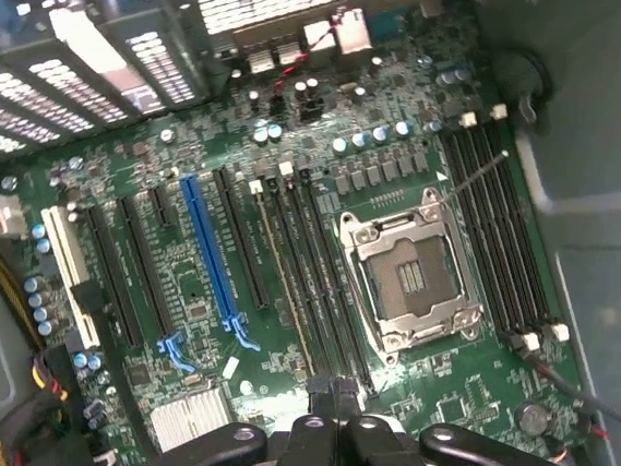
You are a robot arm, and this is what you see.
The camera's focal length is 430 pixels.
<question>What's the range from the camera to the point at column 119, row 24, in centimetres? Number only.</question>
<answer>16.3</answer>
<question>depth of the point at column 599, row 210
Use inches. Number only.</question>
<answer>9.0</answer>
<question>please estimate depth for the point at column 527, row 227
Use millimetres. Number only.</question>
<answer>282</answer>
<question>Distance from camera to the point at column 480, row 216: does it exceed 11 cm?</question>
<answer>Yes</answer>
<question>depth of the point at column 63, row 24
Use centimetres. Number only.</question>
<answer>16.1</answer>
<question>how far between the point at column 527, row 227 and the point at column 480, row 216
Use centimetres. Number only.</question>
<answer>3.4</answer>
